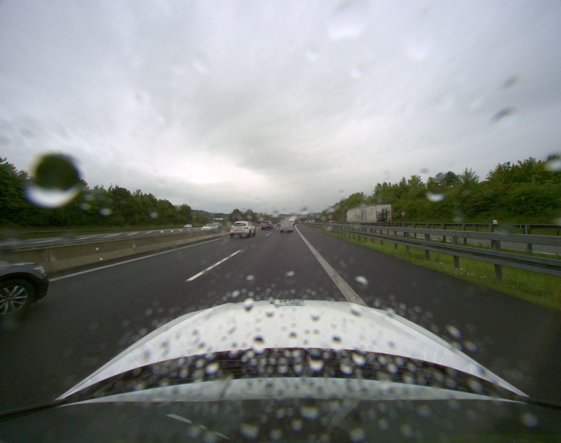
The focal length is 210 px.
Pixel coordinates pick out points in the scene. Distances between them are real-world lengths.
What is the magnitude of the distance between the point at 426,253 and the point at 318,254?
4.16 m

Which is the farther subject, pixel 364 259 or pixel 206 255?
pixel 206 255

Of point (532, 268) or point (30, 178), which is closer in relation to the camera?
point (532, 268)

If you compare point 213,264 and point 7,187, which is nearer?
point 213,264

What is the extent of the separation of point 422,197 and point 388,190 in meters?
13.6

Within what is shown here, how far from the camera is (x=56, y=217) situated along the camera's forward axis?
36.9 m

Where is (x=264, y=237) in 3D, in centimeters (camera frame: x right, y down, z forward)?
(-200, 165, 2057)

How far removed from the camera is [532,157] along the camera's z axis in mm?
23871

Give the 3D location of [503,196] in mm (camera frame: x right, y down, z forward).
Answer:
(22541, -2358, 21580)

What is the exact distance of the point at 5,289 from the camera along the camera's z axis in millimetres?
3315

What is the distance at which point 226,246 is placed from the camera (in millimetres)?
13324

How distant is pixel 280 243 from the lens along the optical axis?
15.1 meters

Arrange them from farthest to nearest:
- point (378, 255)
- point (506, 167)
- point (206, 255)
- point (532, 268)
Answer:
point (506, 167), point (206, 255), point (378, 255), point (532, 268)

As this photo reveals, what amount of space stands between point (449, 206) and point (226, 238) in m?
29.6

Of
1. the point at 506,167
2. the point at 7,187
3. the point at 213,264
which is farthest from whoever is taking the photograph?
the point at 7,187

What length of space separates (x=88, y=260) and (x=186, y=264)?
3.86 metres

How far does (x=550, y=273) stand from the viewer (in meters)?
3.89

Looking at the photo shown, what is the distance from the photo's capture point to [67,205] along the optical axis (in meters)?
39.9

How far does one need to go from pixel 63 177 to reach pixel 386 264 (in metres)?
61.5

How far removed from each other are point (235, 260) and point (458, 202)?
30.8m

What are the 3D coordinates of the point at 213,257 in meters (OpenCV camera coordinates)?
(-3.04, 1.58, 8.96)

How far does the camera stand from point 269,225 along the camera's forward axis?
40244mm

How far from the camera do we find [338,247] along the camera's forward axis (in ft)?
38.7
